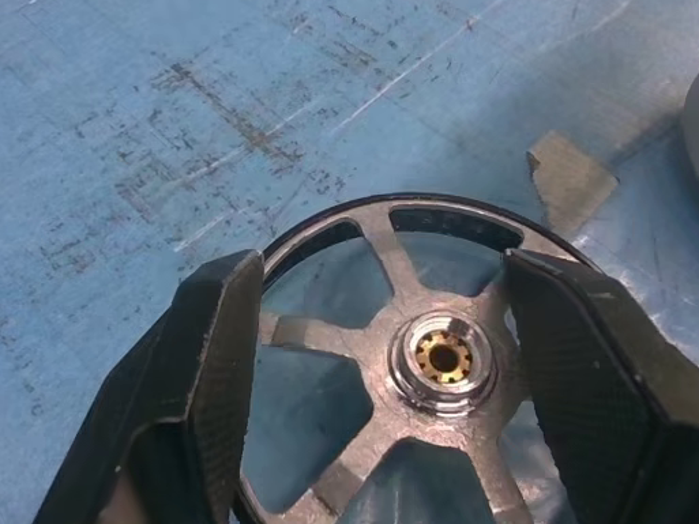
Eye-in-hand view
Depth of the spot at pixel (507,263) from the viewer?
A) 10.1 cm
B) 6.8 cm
A
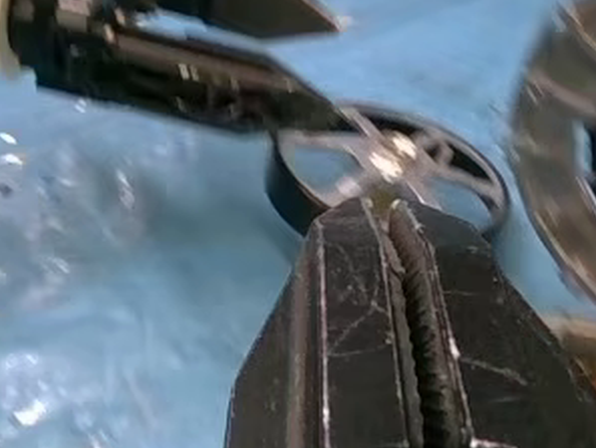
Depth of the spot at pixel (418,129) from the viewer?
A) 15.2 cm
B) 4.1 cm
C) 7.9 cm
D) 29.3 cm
D
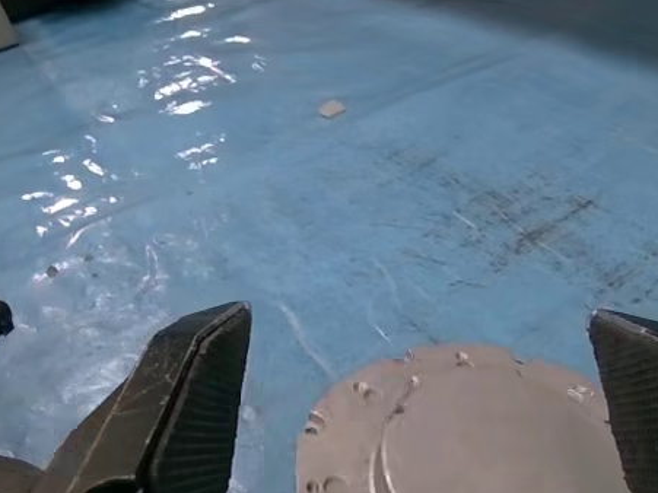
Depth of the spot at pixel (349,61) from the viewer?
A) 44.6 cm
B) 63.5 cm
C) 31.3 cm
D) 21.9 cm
A
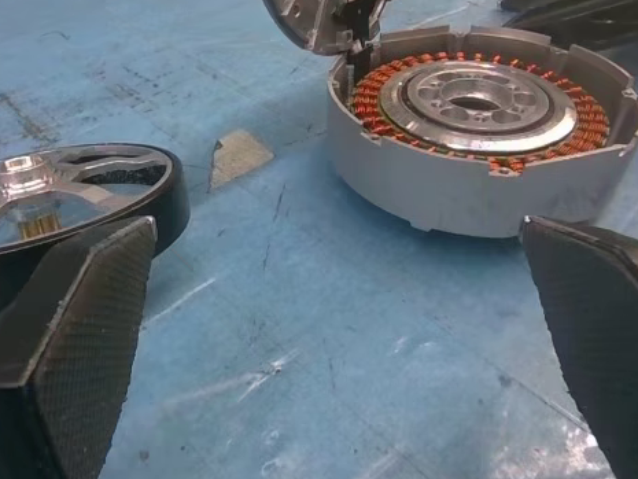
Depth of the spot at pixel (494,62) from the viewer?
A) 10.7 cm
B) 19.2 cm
B
